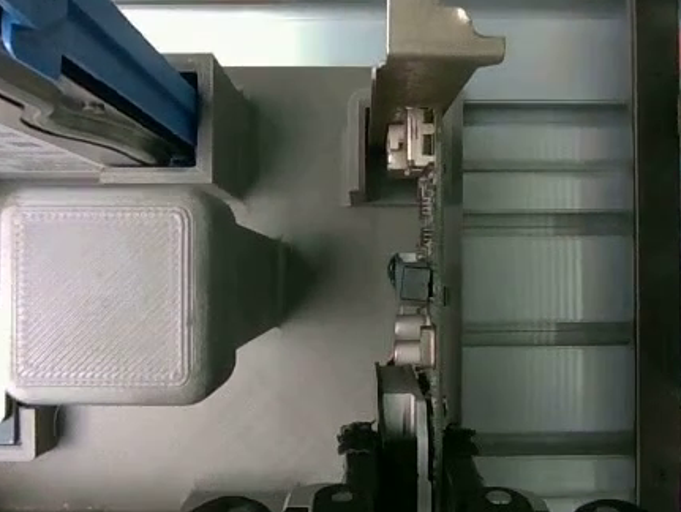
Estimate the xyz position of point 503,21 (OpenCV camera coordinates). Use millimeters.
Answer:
(59, -85, 223)

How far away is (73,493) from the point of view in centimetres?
22.0

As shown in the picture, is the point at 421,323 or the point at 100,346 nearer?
the point at 100,346

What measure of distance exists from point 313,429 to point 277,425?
0.013 metres

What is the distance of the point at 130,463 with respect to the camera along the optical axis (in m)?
0.219

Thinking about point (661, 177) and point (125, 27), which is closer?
point (125, 27)

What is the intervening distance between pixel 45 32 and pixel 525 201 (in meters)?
0.167

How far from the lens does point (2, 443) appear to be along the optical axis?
0.209m

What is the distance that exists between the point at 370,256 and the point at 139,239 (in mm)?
144

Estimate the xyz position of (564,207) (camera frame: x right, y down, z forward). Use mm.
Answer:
(81, -17, 220)

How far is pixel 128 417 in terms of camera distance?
220 mm

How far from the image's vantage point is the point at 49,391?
80 mm

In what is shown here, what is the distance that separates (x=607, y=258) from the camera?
21.9 centimetres

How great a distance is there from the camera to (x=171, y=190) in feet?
0.267

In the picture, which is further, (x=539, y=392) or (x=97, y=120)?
(x=539, y=392)

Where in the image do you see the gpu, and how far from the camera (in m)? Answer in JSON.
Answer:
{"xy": [417, 338], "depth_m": 0.154}

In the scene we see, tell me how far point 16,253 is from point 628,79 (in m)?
0.211

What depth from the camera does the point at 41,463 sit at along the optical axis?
8.68 inches
